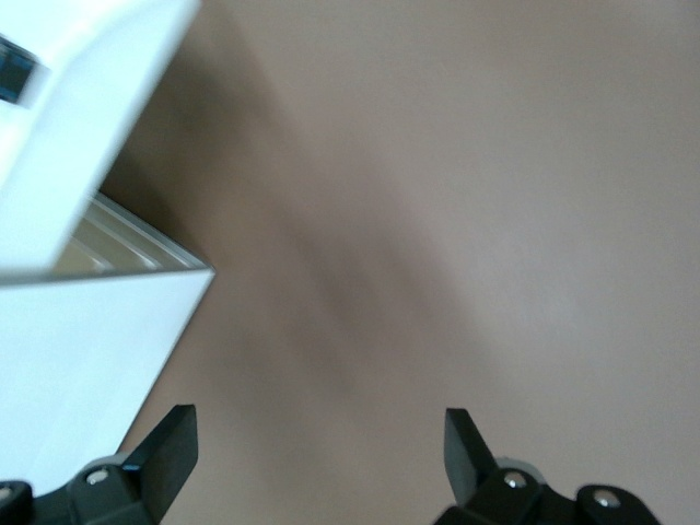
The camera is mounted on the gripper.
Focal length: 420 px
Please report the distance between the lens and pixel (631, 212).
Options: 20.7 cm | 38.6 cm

38.6 cm

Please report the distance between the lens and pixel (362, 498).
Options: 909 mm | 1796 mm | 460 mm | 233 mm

460 mm

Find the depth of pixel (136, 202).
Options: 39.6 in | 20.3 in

20.3 in

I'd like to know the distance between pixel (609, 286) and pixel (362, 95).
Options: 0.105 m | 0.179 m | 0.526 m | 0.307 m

0.307 m

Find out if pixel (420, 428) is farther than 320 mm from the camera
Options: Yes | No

Yes

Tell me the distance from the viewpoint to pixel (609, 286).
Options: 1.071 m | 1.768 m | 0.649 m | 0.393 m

0.393 m

